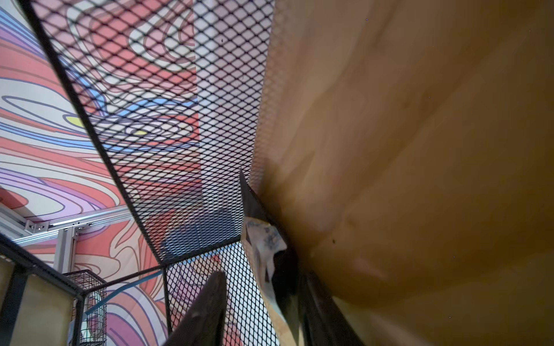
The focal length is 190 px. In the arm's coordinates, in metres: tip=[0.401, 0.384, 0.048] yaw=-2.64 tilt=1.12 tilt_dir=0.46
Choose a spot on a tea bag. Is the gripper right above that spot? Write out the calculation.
Tea bag: pixel (263, 248)
Spot straight below the gripper: (270, 283)
Offset right in the picture ~ -0.009 m
Offset up in the picture ~ 0.013 m
Picture right, in the arm's axes = (cos(yaw), sin(yaw)) = (cos(-2.64), sin(-2.64)) = (-0.877, -0.481)
Picture up, in the arm's axes = (-sin(yaw), cos(yaw)) = (0.481, -0.877)
Move = offset right * picture right + offset up * picture up = -0.009 * (-0.877, -0.481) + 0.013 * (0.481, -0.877) = (0.014, -0.007) m
Goal = tip + move = (0.401, 0.384) + (0.014, -0.007) = (0.415, 0.377) m
Length of the move = sqrt(0.014**2 + (-0.007)**2) = 0.016 m
Lined up (within 0.02 m)? 0.016 < 0.02, so yes
